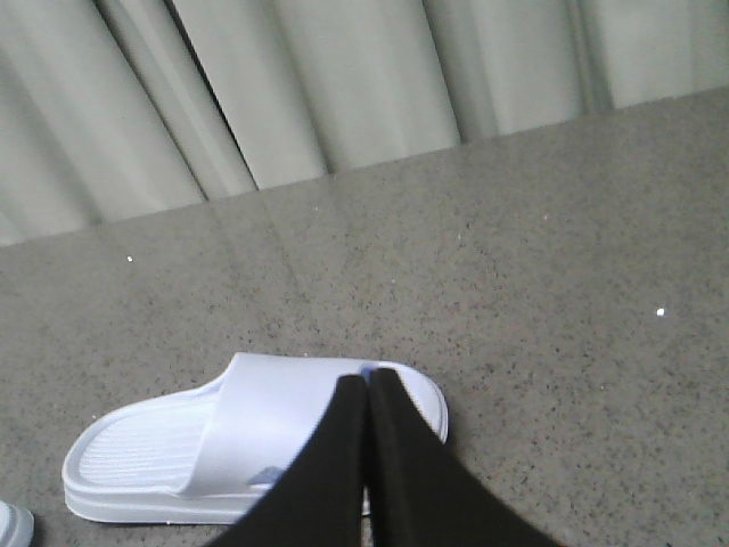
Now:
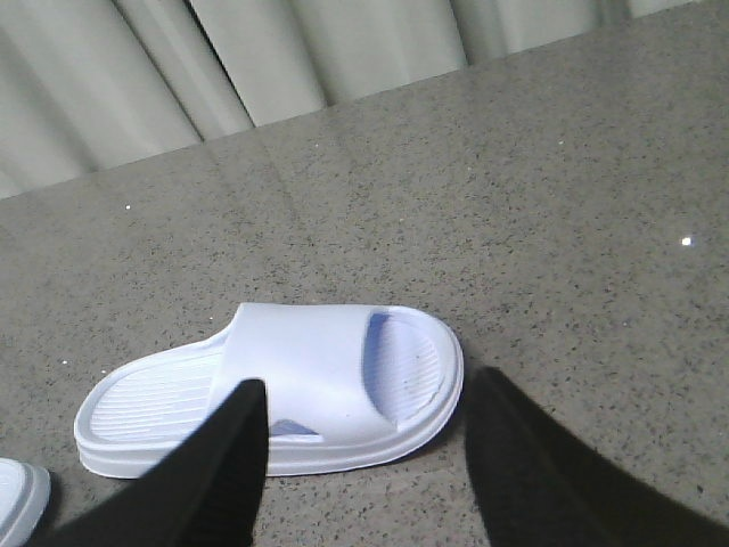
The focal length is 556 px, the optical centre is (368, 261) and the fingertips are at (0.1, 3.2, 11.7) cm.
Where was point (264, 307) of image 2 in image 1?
[258, 357]
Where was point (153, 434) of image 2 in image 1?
[141, 479]
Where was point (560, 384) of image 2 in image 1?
[540, 442]
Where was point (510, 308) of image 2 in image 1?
[494, 368]
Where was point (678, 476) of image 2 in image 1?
[649, 534]
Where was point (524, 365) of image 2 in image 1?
[506, 423]
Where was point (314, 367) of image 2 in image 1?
[304, 416]
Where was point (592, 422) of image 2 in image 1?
[569, 479]
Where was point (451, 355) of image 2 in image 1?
[437, 410]
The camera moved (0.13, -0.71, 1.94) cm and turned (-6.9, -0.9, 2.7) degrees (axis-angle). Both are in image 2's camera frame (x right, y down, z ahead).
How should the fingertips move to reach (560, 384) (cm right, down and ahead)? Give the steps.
In image 1: (540, 442)
Lens distortion: small
Corrected for the turn = (540, 442) rotated by (6.9, 0.9, -2.7) degrees = (551, 363)
Shift in y = 363 − 384 = -21 px
Pixels from centre = 363 − 261 = 102 px
Depth = (focal length × move down − pixels from centre × move ahead) ÷ shift = (556 × (-0.71) − 102 × 1.94) ÷ (-21) = (-394.76 − 197.88) ÷ (-21) = -592.64 ÷ (-21) = 28.2 cm
Right of the camera = (x − centre x) × depth ÷ focal length = (560 − 368) × 28.2 ÷ 556 = 9.7 cm
Down from the camera = (y − centre y) × depth ÷ focal length = (384 − 261) × 28.2 ÷ 556 = 6.2 cm
Offset = (right, down, depth) − fingertips = (9.7, 6.2, 28.2) − (0.1, 3.2, 11.7) = (9.6, 3.0, 16.5) cm
Between the fingers? no
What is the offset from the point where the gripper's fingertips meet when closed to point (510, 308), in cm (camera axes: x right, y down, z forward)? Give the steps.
In image 1: (494, 368)
Lens distortion: small
Corrected for the turn = (494, 368) rotated by (6.9, 0.9, -2.7) degrees = (505, 294)
Shift in y = 294 − 308 = -14 px
Pixels from centre = 294 − 261 = 33 px
Depth = (focal length × move down − pixels from centre × move ahead) ÷ shift = (556 × (-0.71) − 33 × 1.94) ÷ (-14) = (-394.76 − 64.02) ÷ (-14) = -458.78 ÷ (-14) = 32.8 cm
Right of the camera = (x − centre x) × depth ÷ focal length = (510 − 368) × 32.8 ÷ 556 = 8.4 cm
Down from the camera = (y − centre y) × depth ÷ focal length = (308 − 261) × 32.8 ÷ 556 = 2.8 cm
Offset = (right, down, depth) − fingertips = (8.4, 2.8, 32.8) − (0.1, 3.2, 11.7) = (8.3, -0.4, 21.1) cm
Between the fingers? no
